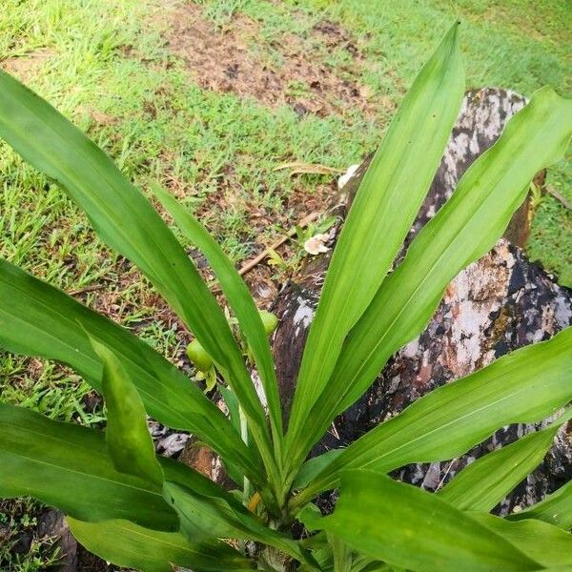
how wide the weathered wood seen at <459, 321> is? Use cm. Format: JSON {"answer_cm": 32.7}
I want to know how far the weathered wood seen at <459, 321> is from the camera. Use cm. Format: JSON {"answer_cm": 106.0}
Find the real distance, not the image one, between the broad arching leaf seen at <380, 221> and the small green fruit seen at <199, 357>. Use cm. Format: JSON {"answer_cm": 35.3}
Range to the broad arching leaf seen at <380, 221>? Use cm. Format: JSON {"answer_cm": 84.8}
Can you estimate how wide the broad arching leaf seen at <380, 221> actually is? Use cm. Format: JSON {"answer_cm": 5.5}
